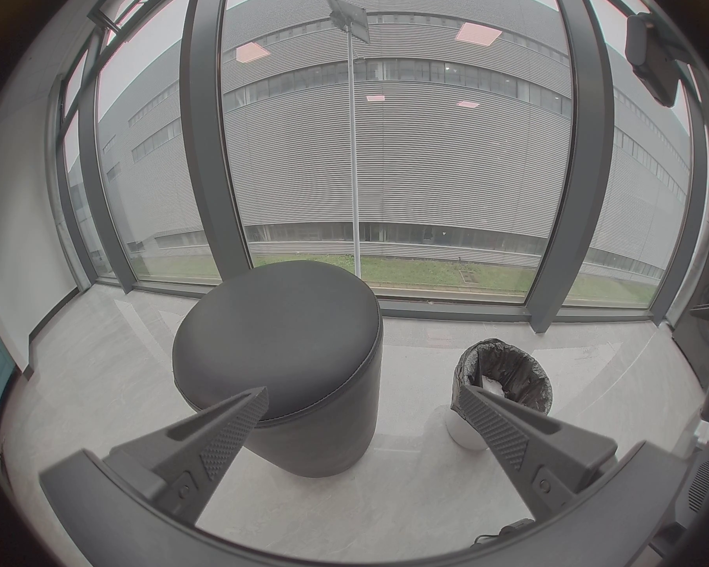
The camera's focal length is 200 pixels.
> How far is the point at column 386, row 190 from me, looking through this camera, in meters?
0.709 meters.
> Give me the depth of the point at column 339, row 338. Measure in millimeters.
222 millimeters.
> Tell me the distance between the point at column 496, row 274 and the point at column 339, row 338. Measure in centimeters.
87.7 centimeters.
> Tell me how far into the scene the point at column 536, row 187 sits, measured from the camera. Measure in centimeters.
57.5 centimeters.
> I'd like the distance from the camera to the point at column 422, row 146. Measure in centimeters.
60.4 centimeters.
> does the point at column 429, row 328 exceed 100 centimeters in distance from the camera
No.
